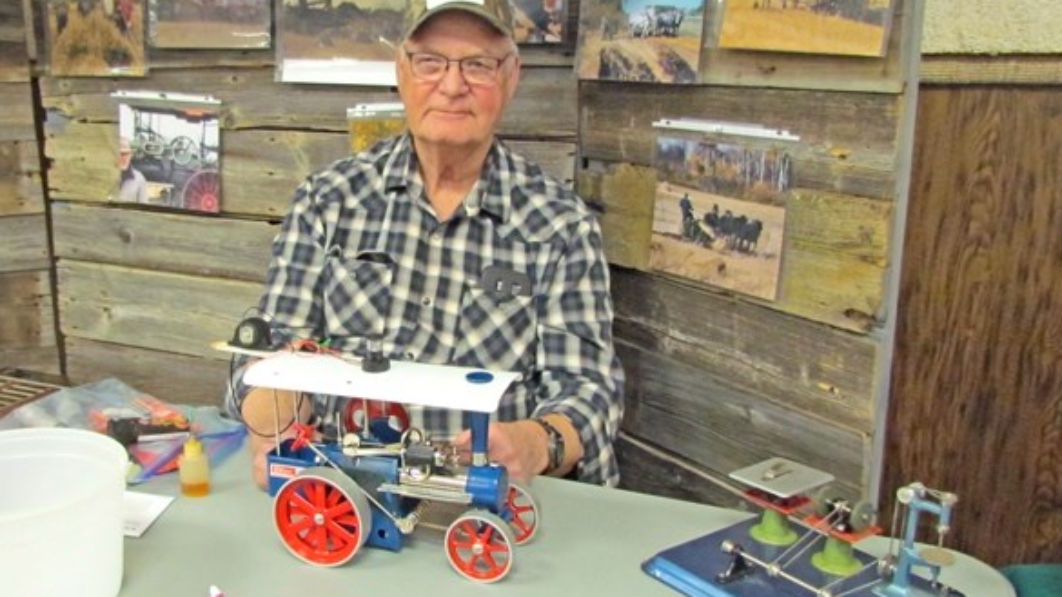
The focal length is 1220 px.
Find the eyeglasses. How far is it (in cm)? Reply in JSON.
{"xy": [467, 64], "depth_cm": 176.2}
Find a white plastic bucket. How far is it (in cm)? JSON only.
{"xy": [9, 534], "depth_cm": 116.4}
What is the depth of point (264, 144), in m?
2.325
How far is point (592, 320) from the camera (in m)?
1.775
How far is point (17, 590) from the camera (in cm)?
119.1
